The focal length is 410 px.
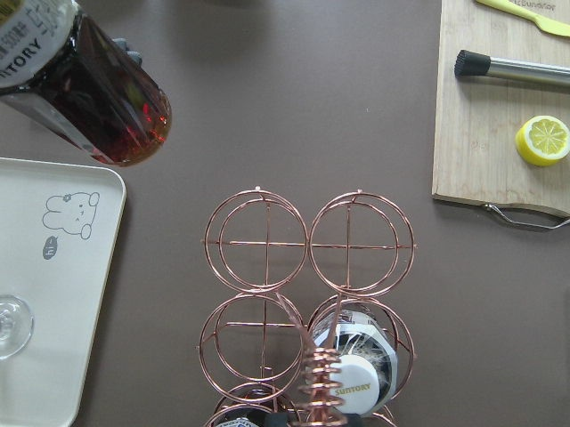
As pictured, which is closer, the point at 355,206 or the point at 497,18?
the point at 355,206

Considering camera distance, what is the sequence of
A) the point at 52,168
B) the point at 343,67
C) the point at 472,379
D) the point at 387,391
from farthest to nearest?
1. the point at 343,67
2. the point at 52,168
3. the point at 472,379
4. the point at 387,391

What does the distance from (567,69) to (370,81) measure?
24.9 cm

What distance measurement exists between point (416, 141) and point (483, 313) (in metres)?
0.224

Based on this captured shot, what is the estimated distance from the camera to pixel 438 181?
19.96 inches

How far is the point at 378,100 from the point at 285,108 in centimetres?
12.5

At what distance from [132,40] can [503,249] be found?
1.830ft

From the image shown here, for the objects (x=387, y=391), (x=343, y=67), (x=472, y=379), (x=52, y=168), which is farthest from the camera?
(x=343, y=67)

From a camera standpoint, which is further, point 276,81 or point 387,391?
point 276,81

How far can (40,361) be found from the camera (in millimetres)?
454

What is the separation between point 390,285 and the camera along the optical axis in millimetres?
482

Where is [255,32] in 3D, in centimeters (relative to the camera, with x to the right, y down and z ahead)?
(-4.2, -25.7, 57.9)

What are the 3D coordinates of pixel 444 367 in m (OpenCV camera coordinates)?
(0.176, 0.168, 0.457)

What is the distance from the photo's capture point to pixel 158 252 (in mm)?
491

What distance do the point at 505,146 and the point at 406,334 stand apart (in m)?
0.268

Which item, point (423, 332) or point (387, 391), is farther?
point (423, 332)

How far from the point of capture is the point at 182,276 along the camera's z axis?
483mm

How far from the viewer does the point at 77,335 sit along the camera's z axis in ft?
1.517

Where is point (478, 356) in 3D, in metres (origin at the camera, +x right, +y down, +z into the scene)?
(0.215, 0.157, 0.461)

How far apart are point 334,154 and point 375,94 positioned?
0.341ft

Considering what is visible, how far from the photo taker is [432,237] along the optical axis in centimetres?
49.9

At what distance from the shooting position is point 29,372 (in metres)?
0.451

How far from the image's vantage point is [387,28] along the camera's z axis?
0.583 m
